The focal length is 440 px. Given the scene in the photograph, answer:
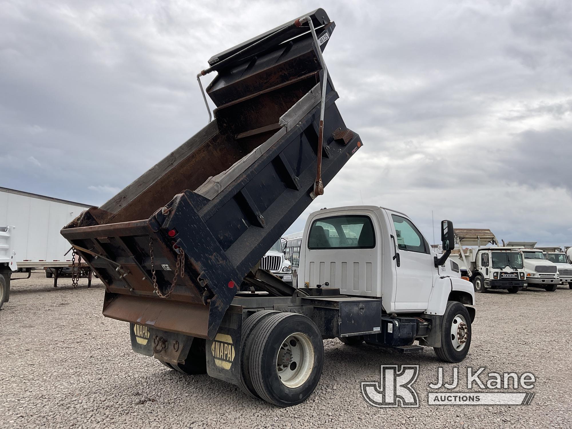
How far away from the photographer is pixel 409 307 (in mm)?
5910

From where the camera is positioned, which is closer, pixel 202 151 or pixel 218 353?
pixel 218 353

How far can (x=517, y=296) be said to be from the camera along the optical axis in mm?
19984

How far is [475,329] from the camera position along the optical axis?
10008 mm

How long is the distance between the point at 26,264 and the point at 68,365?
39.3ft

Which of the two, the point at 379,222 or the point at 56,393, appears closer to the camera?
the point at 56,393

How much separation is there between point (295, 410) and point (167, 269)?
1.87 m

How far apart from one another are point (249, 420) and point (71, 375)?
9.21 ft

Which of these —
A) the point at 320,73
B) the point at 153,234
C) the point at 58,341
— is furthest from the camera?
the point at 58,341

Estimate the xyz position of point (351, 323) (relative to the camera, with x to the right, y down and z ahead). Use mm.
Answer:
(746, 1254, 4988)

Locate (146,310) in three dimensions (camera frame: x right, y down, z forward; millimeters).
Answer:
(-1480, 1020, 4629)

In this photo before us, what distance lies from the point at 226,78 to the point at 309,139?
197cm

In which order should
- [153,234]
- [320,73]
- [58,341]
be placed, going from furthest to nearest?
1. [58,341]
2. [320,73]
3. [153,234]

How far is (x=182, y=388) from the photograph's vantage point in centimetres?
497

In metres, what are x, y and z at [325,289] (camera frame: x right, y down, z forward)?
(0.52, 0.98, 5.70)

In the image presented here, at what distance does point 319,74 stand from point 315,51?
0.26 meters

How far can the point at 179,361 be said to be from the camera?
442 centimetres

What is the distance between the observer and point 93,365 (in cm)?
602

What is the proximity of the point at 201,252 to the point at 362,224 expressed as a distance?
2948 millimetres

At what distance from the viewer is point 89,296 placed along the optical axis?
52.2 ft

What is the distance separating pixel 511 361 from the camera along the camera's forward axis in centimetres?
660

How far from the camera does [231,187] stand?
400 cm

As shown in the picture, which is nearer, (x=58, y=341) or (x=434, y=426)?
(x=434, y=426)
